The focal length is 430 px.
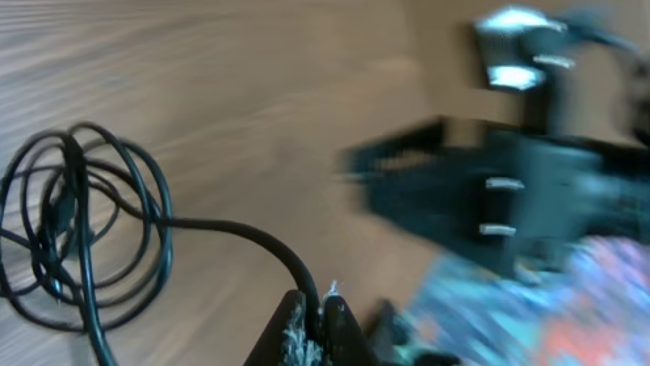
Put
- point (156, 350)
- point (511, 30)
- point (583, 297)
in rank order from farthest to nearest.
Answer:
1. point (583, 297)
2. point (156, 350)
3. point (511, 30)

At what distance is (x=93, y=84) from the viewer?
0.361 metres

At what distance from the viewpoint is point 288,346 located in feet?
0.225

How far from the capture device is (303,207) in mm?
575

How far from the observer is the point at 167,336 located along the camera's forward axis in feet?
1.309

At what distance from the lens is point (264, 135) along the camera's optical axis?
1.723 ft

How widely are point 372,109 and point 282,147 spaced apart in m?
0.252

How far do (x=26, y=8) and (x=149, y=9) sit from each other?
11.0cm

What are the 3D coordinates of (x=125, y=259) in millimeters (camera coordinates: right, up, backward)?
(-174, -66, -373)

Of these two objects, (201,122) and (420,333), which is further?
(420,333)

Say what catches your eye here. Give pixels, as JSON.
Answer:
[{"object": "coil", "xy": [55, 234]}]

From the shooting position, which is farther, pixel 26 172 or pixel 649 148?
pixel 26 172

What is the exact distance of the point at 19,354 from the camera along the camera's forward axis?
305mm

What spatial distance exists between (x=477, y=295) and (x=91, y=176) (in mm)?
1015

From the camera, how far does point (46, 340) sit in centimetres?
32.0

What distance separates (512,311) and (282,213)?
2.662 feet

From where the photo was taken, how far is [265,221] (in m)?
0.516

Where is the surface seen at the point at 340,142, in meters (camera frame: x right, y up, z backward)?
(0.024, 0.063, -0.660)
